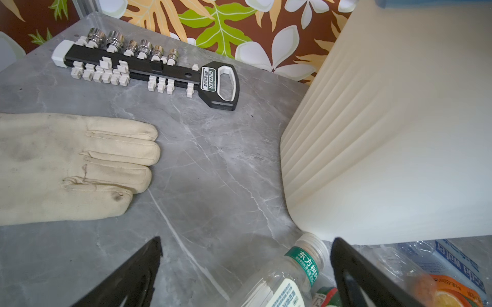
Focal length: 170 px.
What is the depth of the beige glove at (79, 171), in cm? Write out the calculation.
True size ≈ 13.4 cm
Edges: (79, 116), (79, 219)
Apparent size = 219 - 116 = 103 px
Depth = focal length · true size / apparent size = 170 · 13.4 / 103 = 22.1 cm
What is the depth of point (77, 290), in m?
0.17
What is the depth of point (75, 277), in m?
0.17
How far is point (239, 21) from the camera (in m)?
0.42
